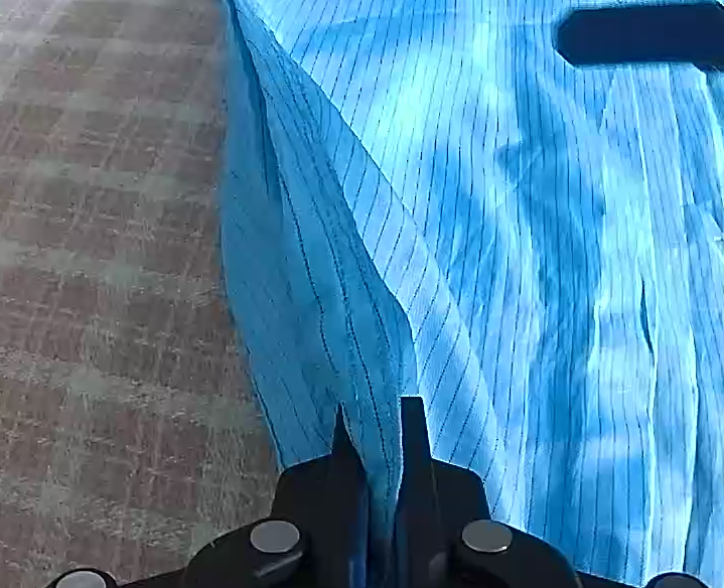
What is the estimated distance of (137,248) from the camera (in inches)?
8.30

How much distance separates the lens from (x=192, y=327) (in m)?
0.200

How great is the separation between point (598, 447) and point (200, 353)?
135mm

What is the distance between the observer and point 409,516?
86 millimetres

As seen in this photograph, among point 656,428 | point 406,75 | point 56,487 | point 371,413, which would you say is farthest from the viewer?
point 406,75

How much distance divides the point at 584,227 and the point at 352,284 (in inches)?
5.80

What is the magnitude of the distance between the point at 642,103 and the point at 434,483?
266 mm

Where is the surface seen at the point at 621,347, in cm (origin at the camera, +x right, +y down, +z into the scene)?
(9.6, 2.1, 21.4)

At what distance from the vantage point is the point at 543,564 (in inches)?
2.83

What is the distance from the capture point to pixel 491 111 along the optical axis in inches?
10.32

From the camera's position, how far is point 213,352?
7.75 inches

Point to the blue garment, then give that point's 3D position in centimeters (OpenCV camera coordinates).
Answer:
(576, 246), at (8.5, -1.8, 23.5)

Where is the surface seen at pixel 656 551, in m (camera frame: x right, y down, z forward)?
(0.096, 0.087, 0.176)

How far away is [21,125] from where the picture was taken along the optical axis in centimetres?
23.2

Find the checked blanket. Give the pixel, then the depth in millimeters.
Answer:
(2, 226), 208 millimeters

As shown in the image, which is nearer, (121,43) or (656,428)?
(656,428)

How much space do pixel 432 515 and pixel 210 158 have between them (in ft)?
0.607

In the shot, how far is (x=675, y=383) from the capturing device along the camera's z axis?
21.0cm

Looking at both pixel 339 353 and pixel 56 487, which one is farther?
pixel 56 487
